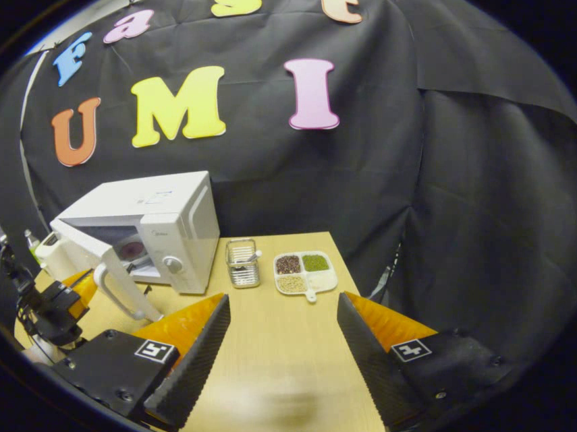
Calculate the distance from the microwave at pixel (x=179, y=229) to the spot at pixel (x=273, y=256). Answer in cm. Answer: About 33.0 cm apart.
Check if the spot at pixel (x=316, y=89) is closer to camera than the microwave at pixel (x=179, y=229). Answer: no
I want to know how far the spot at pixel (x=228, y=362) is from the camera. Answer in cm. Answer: It's 32.1 cm away.
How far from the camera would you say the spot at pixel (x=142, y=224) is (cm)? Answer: Depth: 35.6 cm.
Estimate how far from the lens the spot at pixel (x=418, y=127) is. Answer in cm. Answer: Somewhere near 68.5 cm.
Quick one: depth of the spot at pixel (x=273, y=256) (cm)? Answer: Somewhere near 64.6 cm.
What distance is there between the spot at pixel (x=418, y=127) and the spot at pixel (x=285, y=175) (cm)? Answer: 59.2 cm
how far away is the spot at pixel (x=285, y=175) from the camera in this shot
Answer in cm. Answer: About 77.7 cm.
